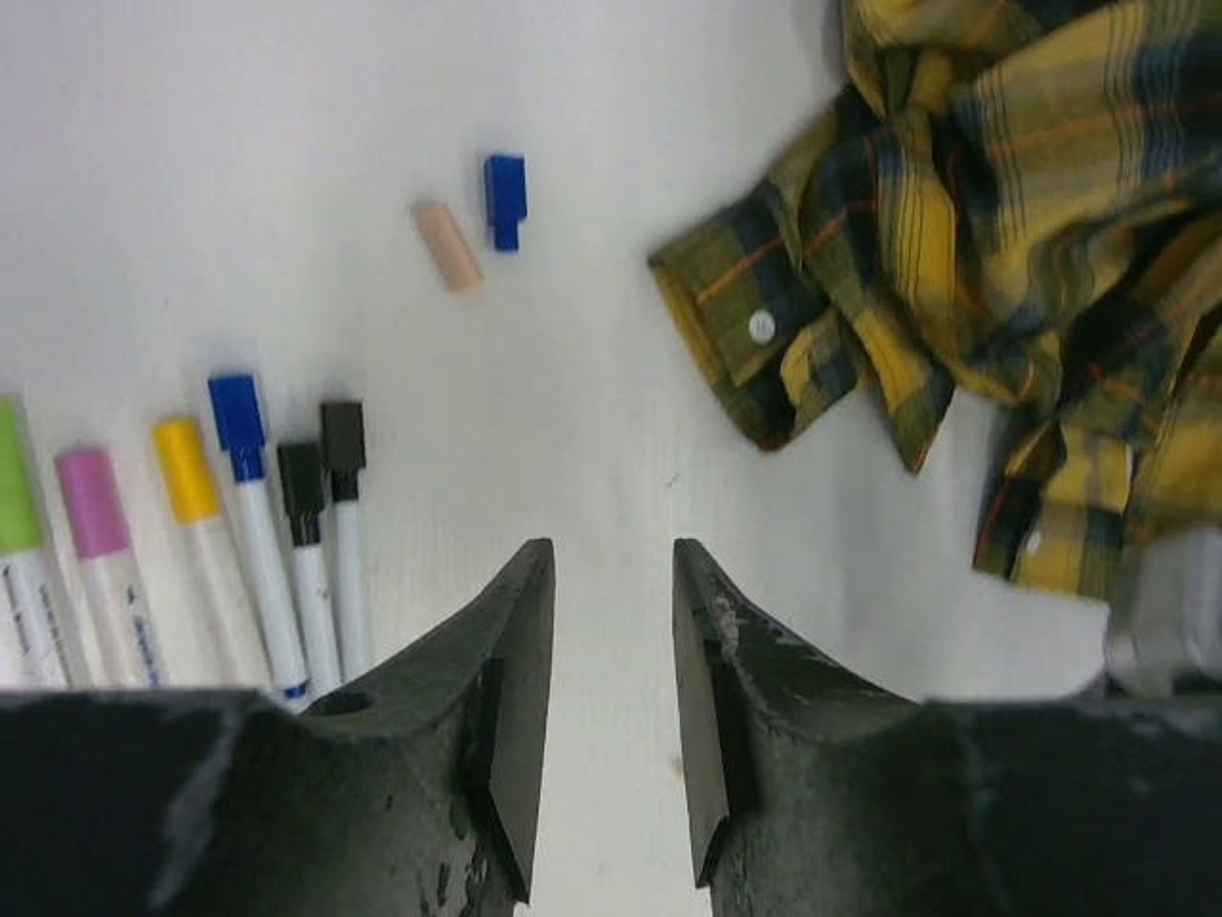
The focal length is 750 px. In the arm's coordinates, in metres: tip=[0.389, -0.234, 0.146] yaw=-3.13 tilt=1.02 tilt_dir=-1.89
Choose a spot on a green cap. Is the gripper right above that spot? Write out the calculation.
Green cap: at (20, 516)
Where the gripper would land: (441, 531)
Error right in the picture ≈ -0.119 m
Error up in the picture ≈ 0.007 m
Picture right, in the arm's axes = (cos(yaw), sin(yaw)) = (cos(-3.13), sin(-3.13)) = (-1.000, -0.012)
Picture up, in the arm's axes = (-sin(yaw), cos(yaw)) = (0.012, -1.000)
Move = error right × picture right + error up × picture up = -0.119 × (-1.000, -0.012) + 0.007 × (0.012, -1.000) = (0.119, -0.006) m
Goal = tip + move = (0.389, -0.234) + (0.119, -0.006) = (0.508, -0.240) m
Length of the move = √(0.119² + (-0.006)²) = 0.119 m
Lined up (within 0.02 m)? 0.119 ≥ 0.02, so no
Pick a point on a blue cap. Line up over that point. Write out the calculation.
Blue cap: at (235, 402)
Where the gripper would land: (441, 531)
Error right in the picture ≈ -0.067 m
Error up in the picture ≈ 0.042 m
Picture right, in the arm's axes = (cos(yaw), sin(yaw)) = (cos(-3.13), sin(-3.13)) = (-1.000, -0.012)
Picture up, in the arm's axes = (-sin(yaw), cos(yaw)) = (0.012, -1.000)
Move = error right × picture right + error up × picture up = -0.067 × (-1.000, -0.012) + 0.042 × (0.012, -1.000) = (0.068, -0.041) m
Goal = tip + move = (0.389, -0.234) + (0.068, -0.041) = (0.457, -0.275) m
Length of the move = √(0.068² + (-0.041)²) = 0.079 m
Lined up before moving (within 0.02 m)? 0.079 ≥ 0.02, so no
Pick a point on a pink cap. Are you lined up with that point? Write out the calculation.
Pink cap: at (86, 476)
Where the gripper would land: (441, 531)
Error right in the picture ≈ -0.104 m
Error up in the picture ≈ 0.019 m
Picture right, in the arm's axes = (cos(yaw), sin(yaw)) = (cos(-3.13), sin(-3.13)) = (-1.000, -0.012)
Picture up, in the arm's axes = (-sin(yaw), cos(yaw)) = (0.012, -1.000)
Move = error right × picture right + error up × picture up = -0.104 × (-1.000, -0.012) + 0.019 × (0.012, -1.000) = (0.104, -0.018) m
Goal = tip + move = (0.389, -0.234) + (0.104, -0.018) = (0.493, -0.252) m
Length of the move = √(0.104² + (-0.018)²) = 0.106 m
Lined up (within 0.02 m)? 0.106 ≥ 0.02, so no
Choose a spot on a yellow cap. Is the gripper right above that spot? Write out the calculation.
Yellow cap: at (180, 444)
Where the gripper would land: (441, 531)
Error right in the picture ≈ -0.081 m
Error up in the picture ≈ 0.029 m
Picture right, in the arm's axes = (cos(yaw), sin(yaw)) = (cos(-3.13), sin(-3.13)) = (-1.000, -0.012)
Picture up, in the arm's axes = (-sin(yaw), cos(yaw)) = (0.012, -1.000)
Move = error right × picture right + error up × picture up = -0.081 × (-1.000, -0.012) + 0.029 × (0.012, -1.000) = (0.081, -0.028) m
Goal = tip + move = (0.389, -0.234) + (0.081, -0.028) = (0.470, -0.262) m
Length of the move = √(0.081² + (-0.028)²) = 0.086 m
Lined up (within 0.02 m)? 0.086 ≥ 0.02, so no
